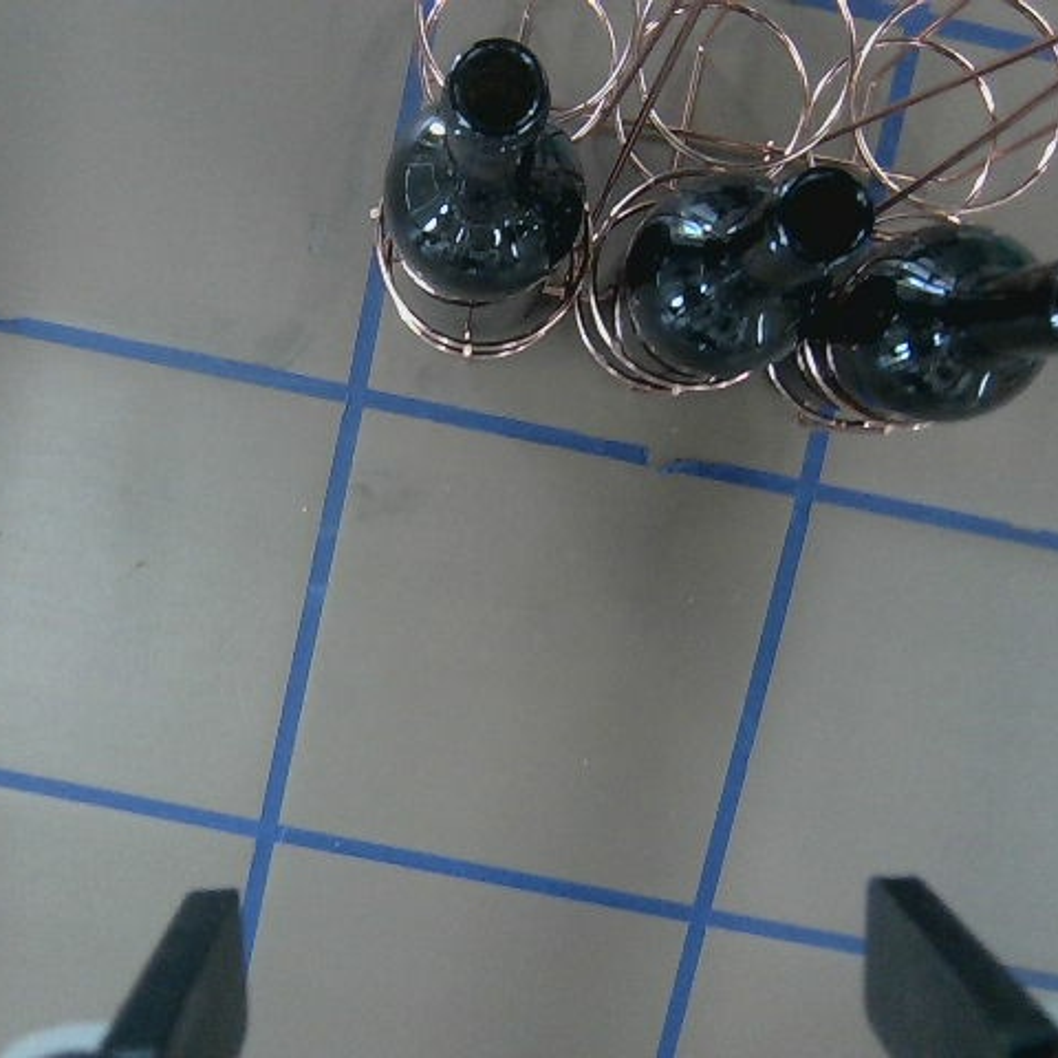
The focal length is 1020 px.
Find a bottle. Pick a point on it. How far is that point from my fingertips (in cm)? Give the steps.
Where the fingertips would meet: at (549, 905), depth ≈ 16.0 cm
Bottle: at (470, 221), depth ≈ 33.5 cm
Ahead = object depth - fingertip depth = 33.5 - 16.0 = 17.5 cm
Right of the fingertips ≈ -1.4 cm
Down from the fingertips ≈ -15.9 cm
Straight-line distance = √(ahead² + right² + down²) = √(17.5² + (-1.4)² + (-15.9)²) = 23.7 cm
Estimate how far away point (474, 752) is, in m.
0.541
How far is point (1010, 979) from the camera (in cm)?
11.6
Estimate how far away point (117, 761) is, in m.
0.542
